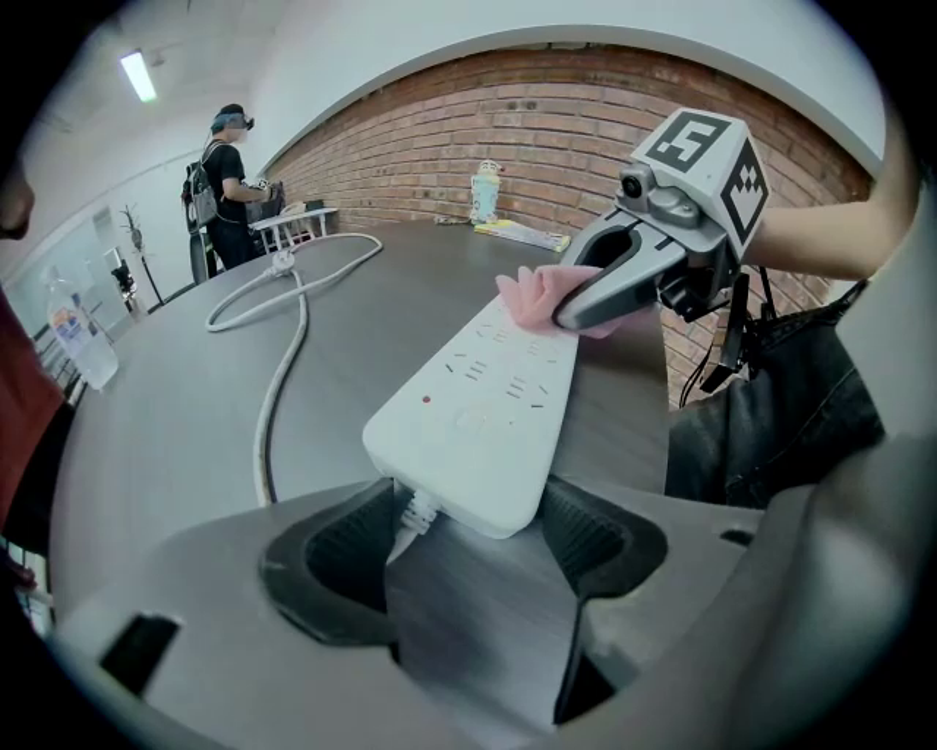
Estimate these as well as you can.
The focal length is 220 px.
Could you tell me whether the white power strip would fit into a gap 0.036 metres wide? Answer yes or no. no
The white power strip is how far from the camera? 0.116 metres
